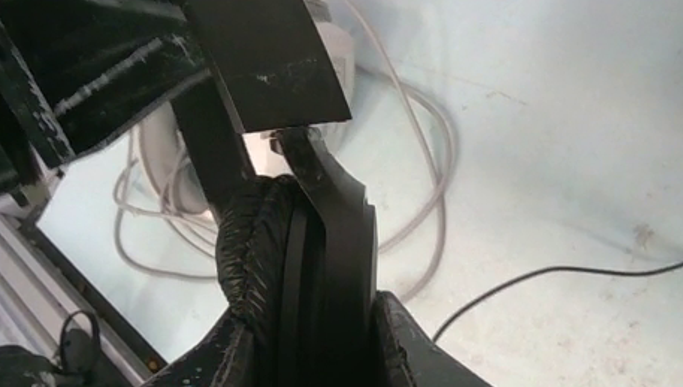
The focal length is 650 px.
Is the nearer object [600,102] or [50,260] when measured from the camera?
[600,102]

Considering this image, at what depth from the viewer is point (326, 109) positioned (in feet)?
0.444

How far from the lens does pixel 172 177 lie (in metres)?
0.522

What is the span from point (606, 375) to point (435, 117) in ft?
0.673

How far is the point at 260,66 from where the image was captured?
13.3cm

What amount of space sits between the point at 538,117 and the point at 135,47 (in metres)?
0.291

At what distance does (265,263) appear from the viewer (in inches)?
4.76

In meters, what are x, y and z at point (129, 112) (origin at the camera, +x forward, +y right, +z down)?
(0.229, -0.076, -0.029)

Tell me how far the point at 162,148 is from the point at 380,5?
214 millimetres

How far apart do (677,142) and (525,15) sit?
13.6cm

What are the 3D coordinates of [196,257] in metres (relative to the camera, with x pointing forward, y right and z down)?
(0.538, -0.123, 0.054)

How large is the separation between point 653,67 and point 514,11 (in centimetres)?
10.4

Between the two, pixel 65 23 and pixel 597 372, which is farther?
pixel 597 372

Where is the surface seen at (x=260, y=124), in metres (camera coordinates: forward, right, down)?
(0.130, -0.016, -0.014)

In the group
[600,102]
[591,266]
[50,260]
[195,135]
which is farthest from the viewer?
[50,260]

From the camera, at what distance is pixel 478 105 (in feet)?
1.486

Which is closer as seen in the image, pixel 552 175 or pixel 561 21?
pixel 552 175

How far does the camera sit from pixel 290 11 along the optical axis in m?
0.139

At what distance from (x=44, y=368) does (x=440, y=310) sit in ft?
0.917

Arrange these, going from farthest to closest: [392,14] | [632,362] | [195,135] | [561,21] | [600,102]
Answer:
[392,14], [561,21], [600,102], [632,362], [195,135]

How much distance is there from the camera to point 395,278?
446mm

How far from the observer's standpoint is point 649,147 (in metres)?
0.391

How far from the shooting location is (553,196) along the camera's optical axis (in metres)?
0.410
